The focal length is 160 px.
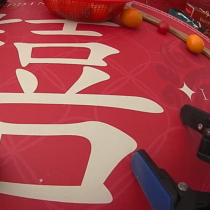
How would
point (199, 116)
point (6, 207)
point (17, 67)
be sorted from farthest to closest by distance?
point (17, 67) → point (199, 116) → point (6, 207)

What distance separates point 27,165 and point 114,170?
6.3 cm

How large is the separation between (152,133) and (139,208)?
6.4cm

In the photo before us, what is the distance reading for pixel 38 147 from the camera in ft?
0.356

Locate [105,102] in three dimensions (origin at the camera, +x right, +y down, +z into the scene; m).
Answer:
(0.000, -0.002, 0.145)

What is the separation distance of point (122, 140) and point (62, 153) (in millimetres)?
48

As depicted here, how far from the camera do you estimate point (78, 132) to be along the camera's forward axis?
0.123m

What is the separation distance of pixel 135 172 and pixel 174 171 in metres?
0.040

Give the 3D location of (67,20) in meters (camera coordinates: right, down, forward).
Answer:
(-0.053, -0.135, 0.229)

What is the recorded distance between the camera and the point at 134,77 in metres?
0.174

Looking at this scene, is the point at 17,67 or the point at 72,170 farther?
the point at 17,67

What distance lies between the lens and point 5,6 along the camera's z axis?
0.251 metres

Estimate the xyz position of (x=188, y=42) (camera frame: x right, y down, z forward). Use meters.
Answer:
(0.150, -0.102, 0.243)

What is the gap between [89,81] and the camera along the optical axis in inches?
6.14

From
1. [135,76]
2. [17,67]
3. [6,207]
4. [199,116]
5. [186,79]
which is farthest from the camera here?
[186,79]

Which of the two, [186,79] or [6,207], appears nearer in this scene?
[6,207]

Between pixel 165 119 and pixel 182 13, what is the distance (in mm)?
1354

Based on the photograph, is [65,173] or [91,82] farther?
[91,82]

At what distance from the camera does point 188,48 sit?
0.846 feet

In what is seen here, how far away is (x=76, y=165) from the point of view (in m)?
0.108

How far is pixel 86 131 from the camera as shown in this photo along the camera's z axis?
0.411 ft

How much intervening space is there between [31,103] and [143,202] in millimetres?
121

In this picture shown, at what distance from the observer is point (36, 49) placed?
0.565ft
